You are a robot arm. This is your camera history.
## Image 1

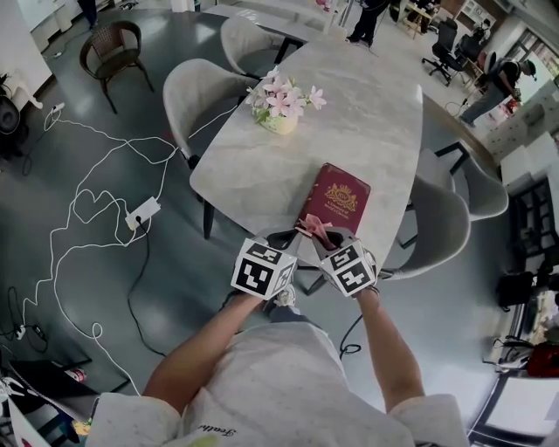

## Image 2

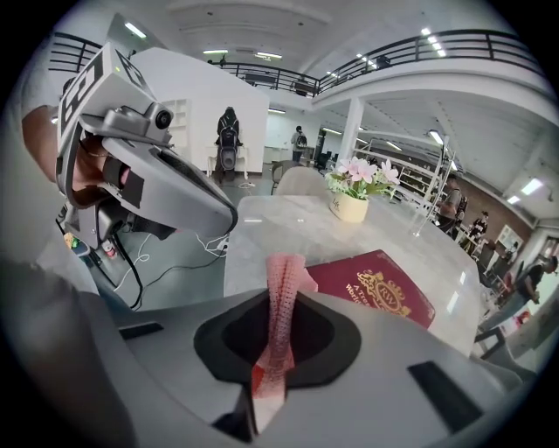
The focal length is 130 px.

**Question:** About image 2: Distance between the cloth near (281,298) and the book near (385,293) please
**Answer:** 0.159m

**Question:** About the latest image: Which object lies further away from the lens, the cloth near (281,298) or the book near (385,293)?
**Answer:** the book

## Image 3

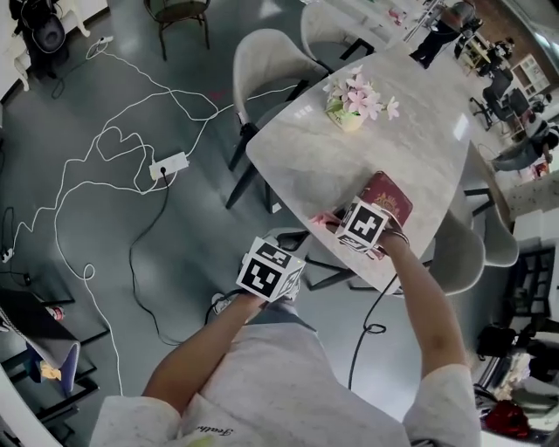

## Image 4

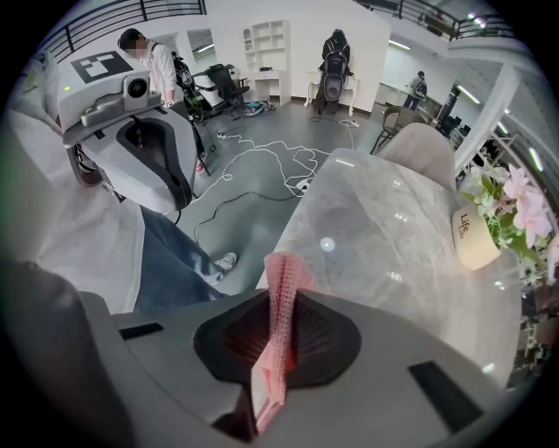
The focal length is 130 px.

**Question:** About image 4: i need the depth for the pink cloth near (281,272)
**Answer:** 0.092m

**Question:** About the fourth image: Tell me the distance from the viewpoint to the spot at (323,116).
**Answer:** 1.995m

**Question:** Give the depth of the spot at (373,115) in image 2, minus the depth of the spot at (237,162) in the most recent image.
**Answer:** 1.459m

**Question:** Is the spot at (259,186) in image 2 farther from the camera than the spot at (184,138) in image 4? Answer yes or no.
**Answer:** yes

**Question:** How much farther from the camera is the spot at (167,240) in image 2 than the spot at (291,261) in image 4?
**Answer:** 0.999m

